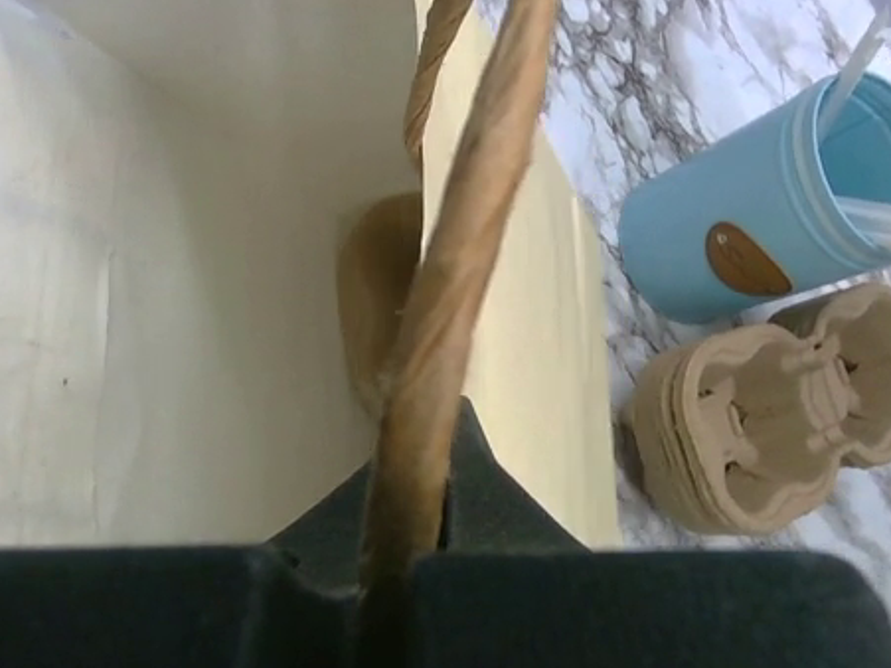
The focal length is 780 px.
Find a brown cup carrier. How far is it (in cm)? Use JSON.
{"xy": [749, 417], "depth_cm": 45.8}
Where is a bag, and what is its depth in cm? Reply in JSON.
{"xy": [174, 91], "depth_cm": 23.5}
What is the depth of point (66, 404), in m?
0.20
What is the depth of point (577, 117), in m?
0.52
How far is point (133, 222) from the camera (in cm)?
22.9
